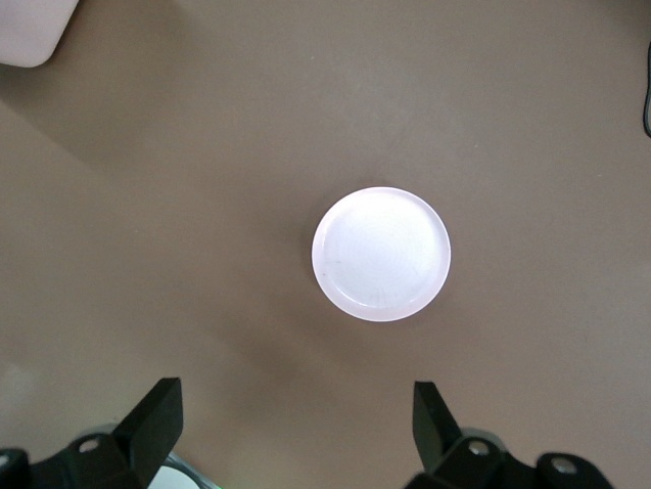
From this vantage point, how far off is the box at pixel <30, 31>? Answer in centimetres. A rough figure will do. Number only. 47
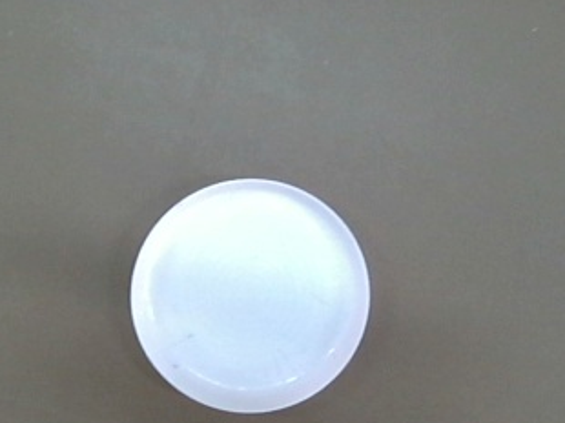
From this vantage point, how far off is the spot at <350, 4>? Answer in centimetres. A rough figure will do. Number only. 56
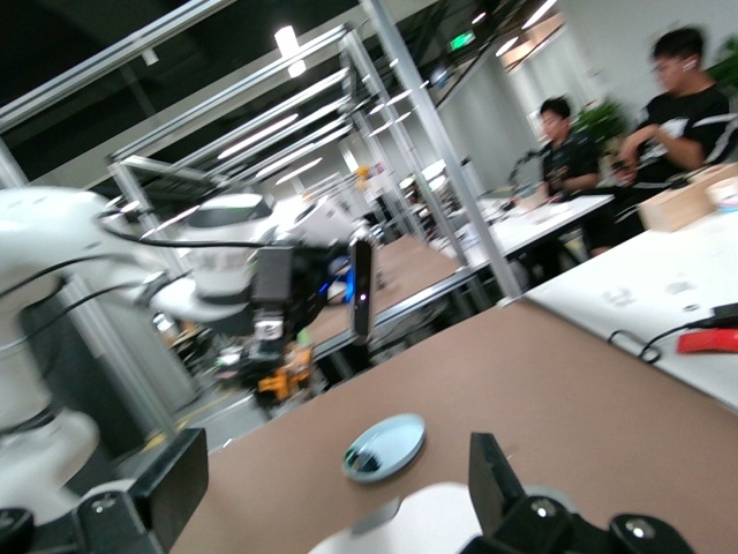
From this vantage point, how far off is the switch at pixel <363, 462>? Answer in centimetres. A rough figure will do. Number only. 86
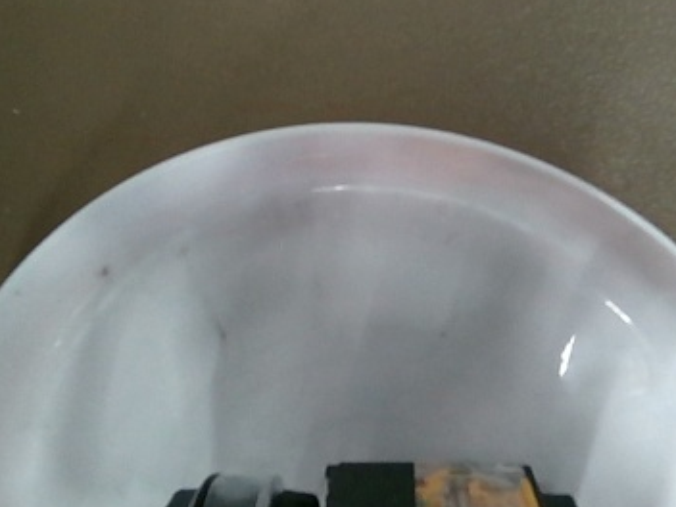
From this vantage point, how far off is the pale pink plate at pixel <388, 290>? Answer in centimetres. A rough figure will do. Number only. 16
